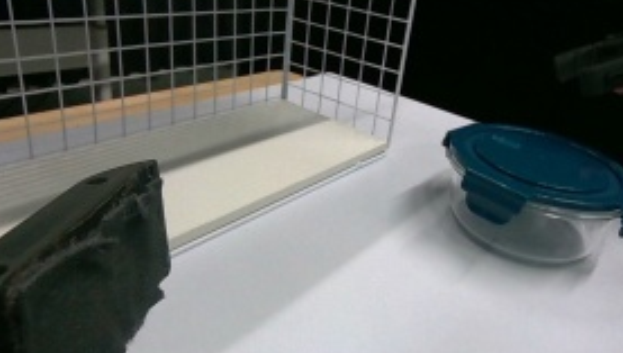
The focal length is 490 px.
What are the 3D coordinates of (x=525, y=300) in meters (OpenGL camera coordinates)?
(0.147, -0.085, -0.324)

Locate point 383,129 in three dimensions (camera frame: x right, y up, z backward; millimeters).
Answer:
(89, 58, -588)

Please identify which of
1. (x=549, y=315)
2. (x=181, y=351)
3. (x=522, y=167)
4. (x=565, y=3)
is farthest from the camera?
(x=565, y=3)

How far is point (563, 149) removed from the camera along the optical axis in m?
0.404

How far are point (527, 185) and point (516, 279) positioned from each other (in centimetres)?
6.9

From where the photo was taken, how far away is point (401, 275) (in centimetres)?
33.8

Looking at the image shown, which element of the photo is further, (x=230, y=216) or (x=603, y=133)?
(x=603, y=133)

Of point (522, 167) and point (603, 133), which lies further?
point (603, 133)

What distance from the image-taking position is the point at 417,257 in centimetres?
35.8

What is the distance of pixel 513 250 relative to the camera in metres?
0.370

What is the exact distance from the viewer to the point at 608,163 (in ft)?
1.282

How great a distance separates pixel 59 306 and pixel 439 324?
0.883 ft

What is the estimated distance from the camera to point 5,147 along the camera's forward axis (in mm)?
437

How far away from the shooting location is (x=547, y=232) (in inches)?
13.98

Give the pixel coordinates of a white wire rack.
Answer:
[109, 30]

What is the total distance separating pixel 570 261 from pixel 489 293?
0.092m

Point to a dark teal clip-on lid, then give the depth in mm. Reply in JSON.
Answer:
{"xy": [536, 169], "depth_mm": 363}

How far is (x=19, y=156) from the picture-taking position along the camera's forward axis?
425 mm

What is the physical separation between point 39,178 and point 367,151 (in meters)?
0.282
